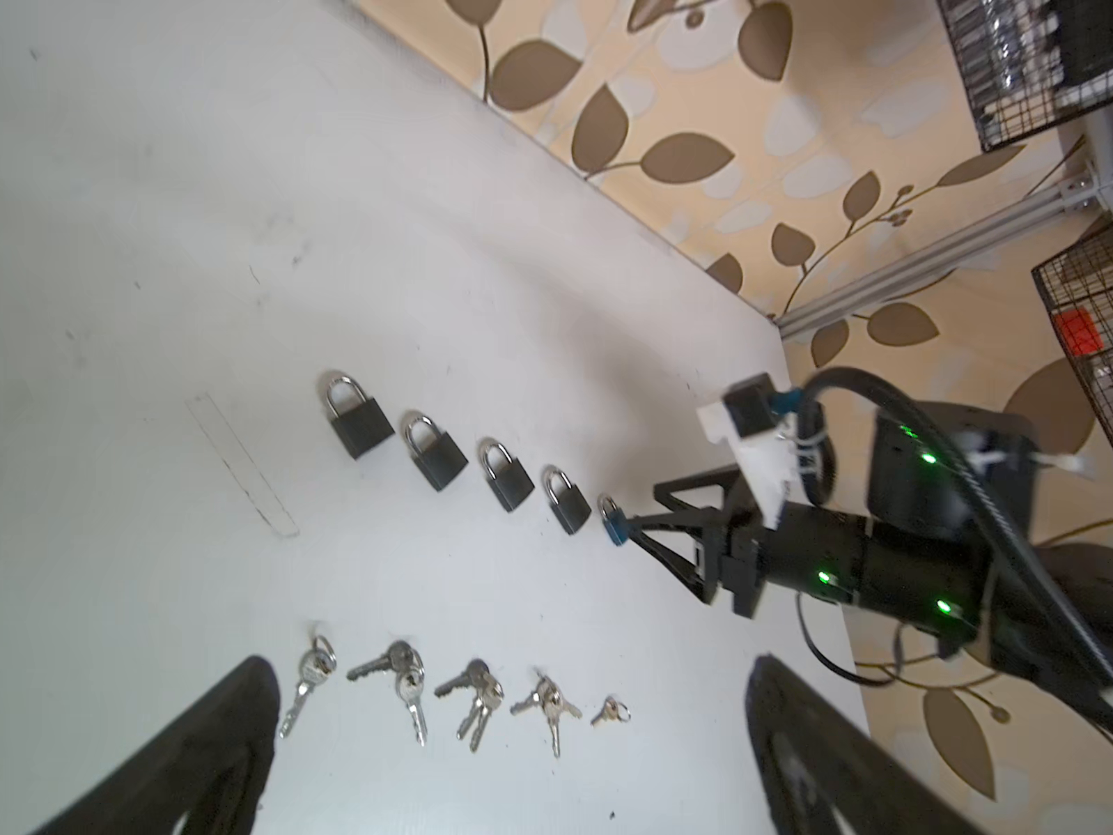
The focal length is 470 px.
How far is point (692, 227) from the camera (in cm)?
70.0
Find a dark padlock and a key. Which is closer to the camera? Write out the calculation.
Dark padlock: at (509, 480), depth ≈ 36.4 cm
Key: at (318, 663), depth ≈ 25.6 cm
Comparison: 25.6 < 36.4
Closer to the camera: key
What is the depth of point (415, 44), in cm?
48.8
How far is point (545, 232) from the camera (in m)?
0.51
